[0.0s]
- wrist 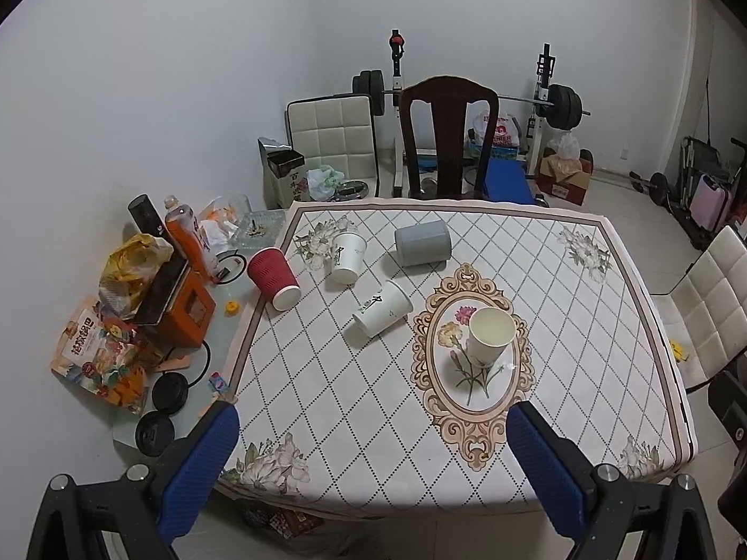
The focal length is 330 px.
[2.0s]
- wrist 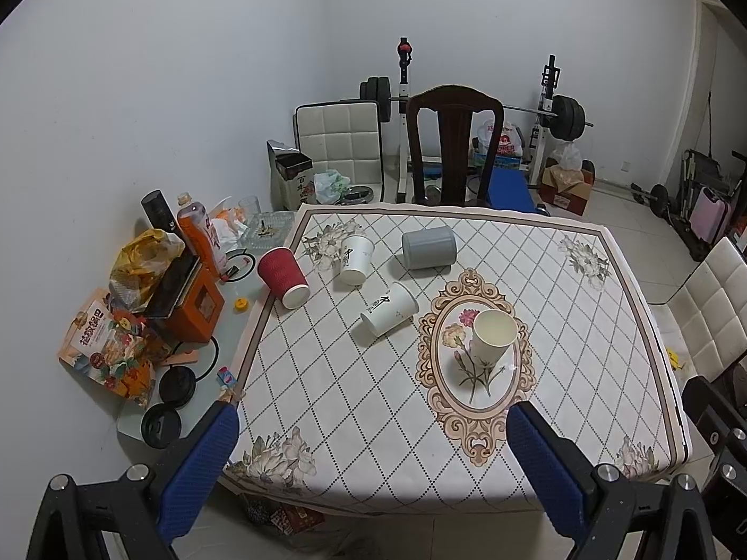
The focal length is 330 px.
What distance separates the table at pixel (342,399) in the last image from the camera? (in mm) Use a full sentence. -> The camera depth at the table at pixel (342,399) in the last image is 519 mm.
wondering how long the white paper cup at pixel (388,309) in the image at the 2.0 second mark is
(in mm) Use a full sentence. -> The longest measurement of the white paper cup at pixel (388,309) in the image at the 2.0 second mark is around 97 mm.
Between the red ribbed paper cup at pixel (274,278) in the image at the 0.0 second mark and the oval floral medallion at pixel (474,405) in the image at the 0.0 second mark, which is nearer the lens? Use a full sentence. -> Of the oval floral medallion at pixel (474,405) in the image at the 0.0 second mark and the red ribbed paper cup at pixel (274,278) in the image at the 0.0 second mark, the camera is closer to the oval floral medallion.
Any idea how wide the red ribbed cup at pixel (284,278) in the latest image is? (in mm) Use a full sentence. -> The real width of the red ribbed cup at pixel (284,278) in the latest image is roughly 74 mm.
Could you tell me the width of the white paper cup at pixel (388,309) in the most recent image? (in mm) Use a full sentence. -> To fit around the white paper cup at pixel (388,309) in the most recent image, the fingers should spread 60 mm.
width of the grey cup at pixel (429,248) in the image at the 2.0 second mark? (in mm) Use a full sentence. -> The grey cup at pixel (429,248) in the image at the 2.0 second mark is approximately 110 mm in width.
